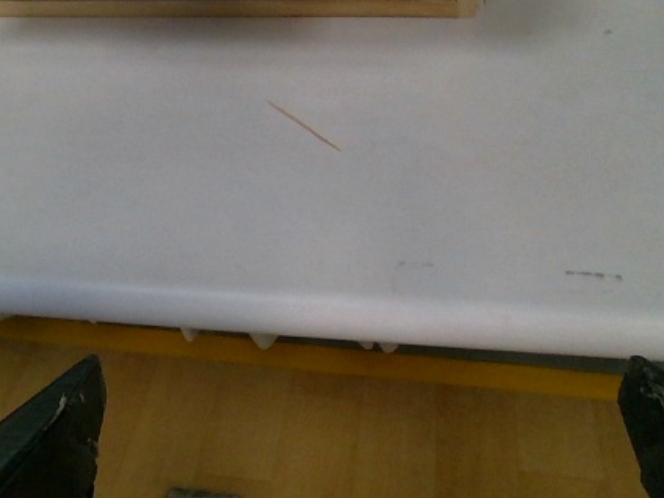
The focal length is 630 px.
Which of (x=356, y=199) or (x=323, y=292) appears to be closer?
(x=323, y=292)

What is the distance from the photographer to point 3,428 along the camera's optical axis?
0.255 ft

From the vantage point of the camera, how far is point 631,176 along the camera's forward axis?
0.286 m

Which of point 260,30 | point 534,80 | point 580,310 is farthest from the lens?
point 260,30

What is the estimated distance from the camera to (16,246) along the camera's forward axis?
0.279 metres

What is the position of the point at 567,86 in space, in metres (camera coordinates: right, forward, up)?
(0.124, 0.332, 0.086)

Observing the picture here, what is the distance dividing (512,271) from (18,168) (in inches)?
9.86

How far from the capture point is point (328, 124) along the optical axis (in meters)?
0.323

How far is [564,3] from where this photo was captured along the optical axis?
387 mm

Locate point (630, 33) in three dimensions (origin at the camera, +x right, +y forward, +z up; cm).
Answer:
(17.1, 36.2, 12.4)

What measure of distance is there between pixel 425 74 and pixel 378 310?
16.0cm

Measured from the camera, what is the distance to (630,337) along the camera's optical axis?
239 mm

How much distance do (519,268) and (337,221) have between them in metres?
0.079

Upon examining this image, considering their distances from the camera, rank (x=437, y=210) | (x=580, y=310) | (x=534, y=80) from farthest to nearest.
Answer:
(x=534, y=80) > (x=437, y=210) > (x=580, y=310)

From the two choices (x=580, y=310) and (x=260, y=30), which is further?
(x=260, y=30)

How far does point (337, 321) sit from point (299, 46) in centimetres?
19.6

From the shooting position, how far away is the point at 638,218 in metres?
0.269

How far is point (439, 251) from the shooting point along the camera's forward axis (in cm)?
26.3

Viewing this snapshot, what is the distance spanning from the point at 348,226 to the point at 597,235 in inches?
4.08

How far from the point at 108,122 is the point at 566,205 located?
9.39 inches

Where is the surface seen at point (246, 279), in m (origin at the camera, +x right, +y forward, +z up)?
(-0.036, 0.259, -0.013)

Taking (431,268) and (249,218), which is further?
(249,218)

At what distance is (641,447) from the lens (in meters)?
0.096
